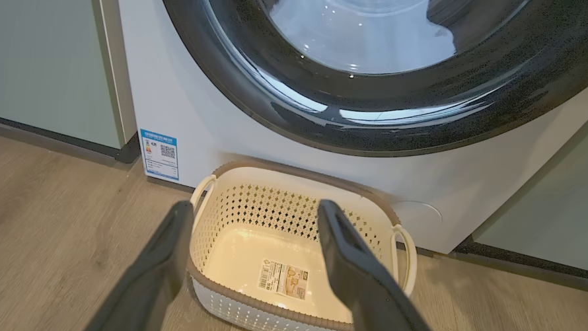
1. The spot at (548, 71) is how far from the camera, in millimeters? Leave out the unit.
330
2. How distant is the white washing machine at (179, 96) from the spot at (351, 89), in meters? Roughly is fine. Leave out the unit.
0.24
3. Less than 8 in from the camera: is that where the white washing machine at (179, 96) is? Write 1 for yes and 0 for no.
0
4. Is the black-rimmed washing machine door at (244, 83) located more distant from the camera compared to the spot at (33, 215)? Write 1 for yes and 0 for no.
0
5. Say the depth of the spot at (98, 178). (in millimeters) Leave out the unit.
624
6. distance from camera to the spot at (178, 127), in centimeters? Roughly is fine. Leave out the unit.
50
